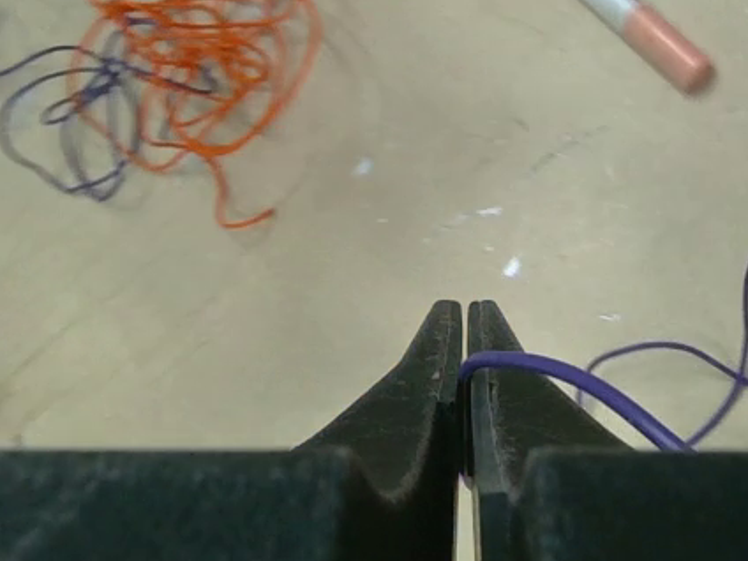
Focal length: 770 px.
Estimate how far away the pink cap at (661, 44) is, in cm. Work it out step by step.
Physical size ≈ 3.3 cm
Edges: (629, 16), (704, 83)
Apparent size = √((704 − 629)² + (83 − 16)²) = 101 px
Depth = focal length × physical size / apparent size = 770 × 3.3 / 101 = 25.2 cm
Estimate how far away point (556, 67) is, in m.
0.269
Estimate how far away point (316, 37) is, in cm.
30.8
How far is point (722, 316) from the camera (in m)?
0.236
